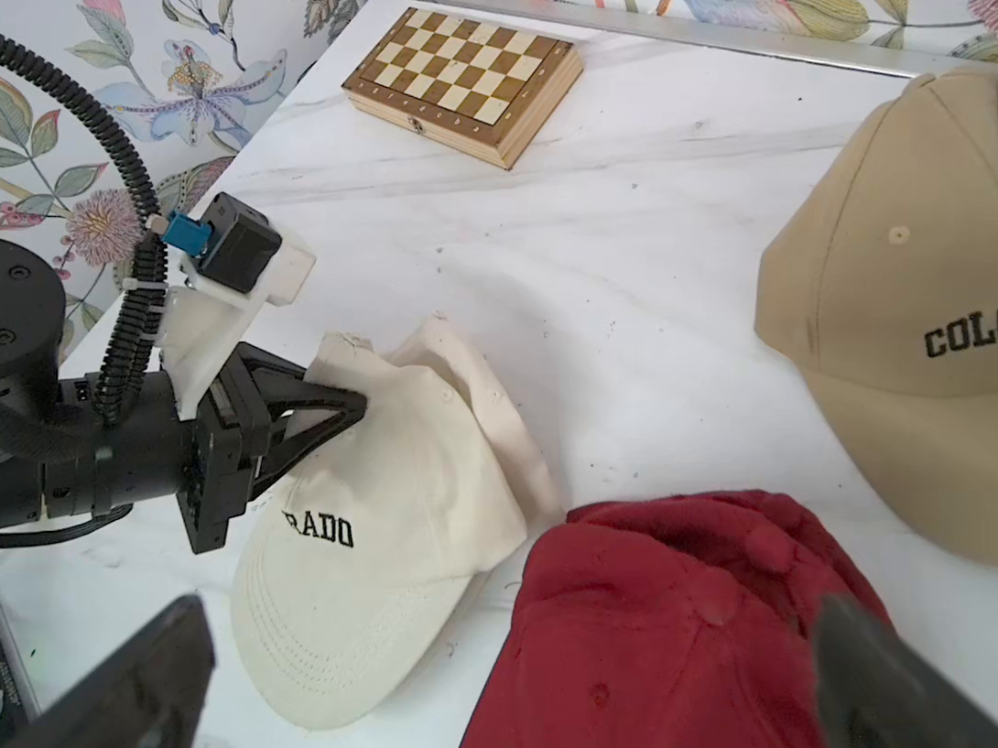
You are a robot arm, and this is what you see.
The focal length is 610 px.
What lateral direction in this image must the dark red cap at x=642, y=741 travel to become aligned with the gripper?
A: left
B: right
A
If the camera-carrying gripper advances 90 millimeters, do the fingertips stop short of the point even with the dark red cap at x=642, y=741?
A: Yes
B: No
B
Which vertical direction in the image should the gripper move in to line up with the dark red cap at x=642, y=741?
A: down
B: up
A
